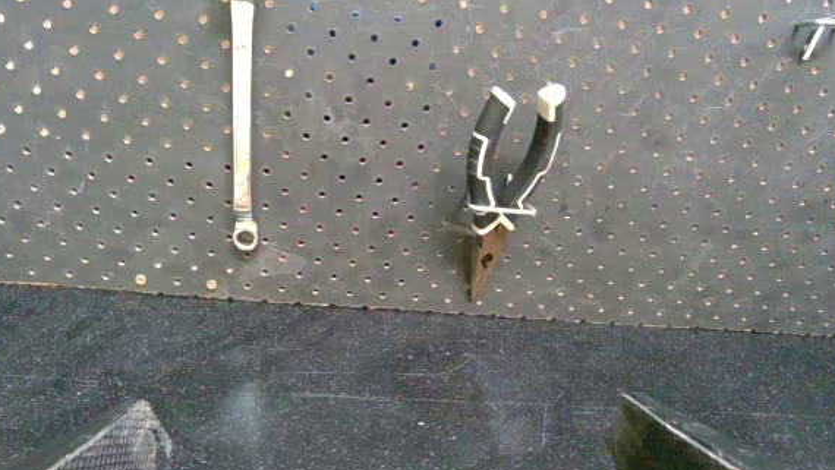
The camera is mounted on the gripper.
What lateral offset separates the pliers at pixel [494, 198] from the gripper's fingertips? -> Right by 70mm.
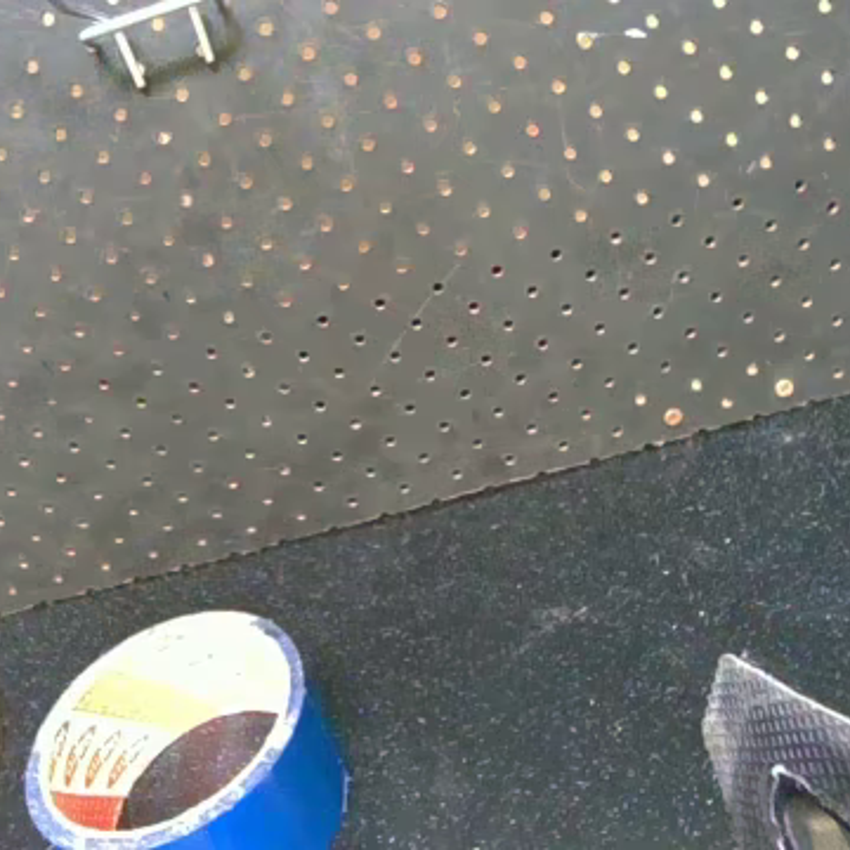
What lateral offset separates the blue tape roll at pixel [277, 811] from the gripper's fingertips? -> Left by 24mm.
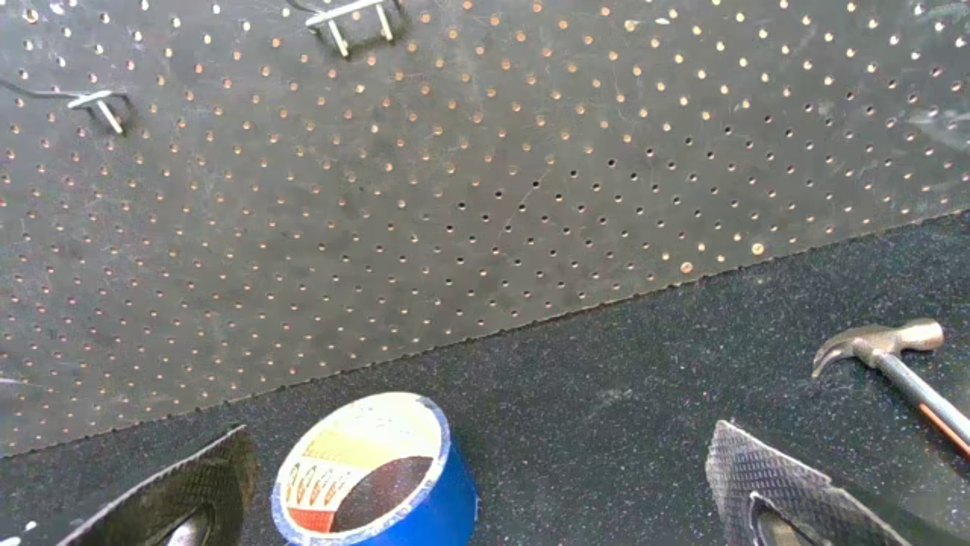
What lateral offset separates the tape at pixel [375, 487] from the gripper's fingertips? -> Left by 65mm.
